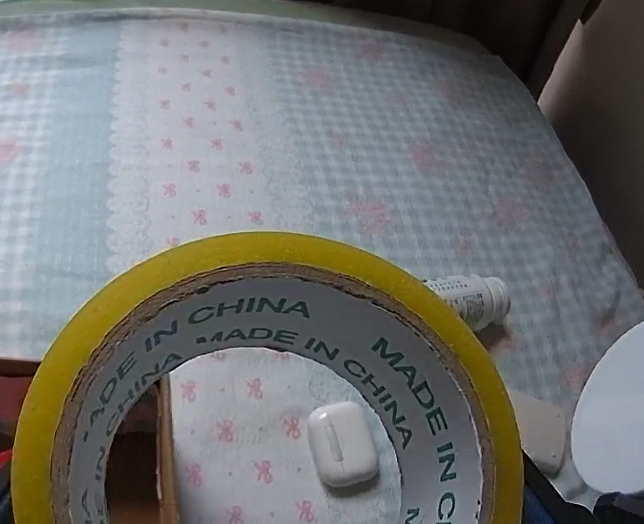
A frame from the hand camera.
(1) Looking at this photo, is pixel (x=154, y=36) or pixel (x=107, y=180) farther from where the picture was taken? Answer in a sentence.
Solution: Pixel (x=154, y=36) lies farther out.
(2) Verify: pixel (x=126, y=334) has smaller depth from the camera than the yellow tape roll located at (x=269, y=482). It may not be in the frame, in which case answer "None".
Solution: yes
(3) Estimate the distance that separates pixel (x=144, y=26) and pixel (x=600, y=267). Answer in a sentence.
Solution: My estimate is 61.9 centimetres.
